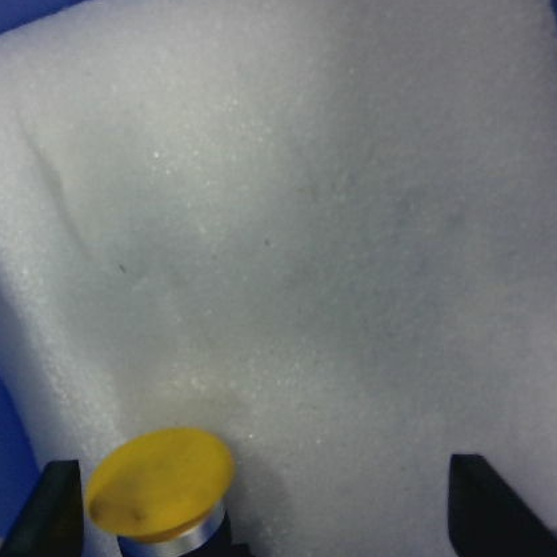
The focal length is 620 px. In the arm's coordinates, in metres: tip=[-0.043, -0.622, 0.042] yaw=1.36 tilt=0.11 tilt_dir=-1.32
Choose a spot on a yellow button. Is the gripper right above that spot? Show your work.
Yellow button: at (157, 485)
Spot straight below the gripper: (262, 446)
Gap right in the image: about -0.025 m
Gap up in the image: about -0.001 m
Image right, in the arm's axes = (cos(yaw), sin(yaw)) = (cos(1.36), sin(1.36)) = (0.209, 0.978)
Image up, in the arm's axes = (-sin(yaw), cos(yaw)) = (-0.978, 0.209)
Move = gap right * image right + gap up * image up = -0.025 * (0.209, 0.978) + (-0.001) * (-0.978, 0.209) = (-0.004, -0.025) m
Target = tip + move = (-0.043, -0.622) + (-0.004, -0.025) = (-0.047, -0.647) m
Distance to move = sqrt((-0.004)^2 + (-0.025)^2) = 0.025 m
Lined up (within 0.02 m)? 0.025 >= 0.02, so no
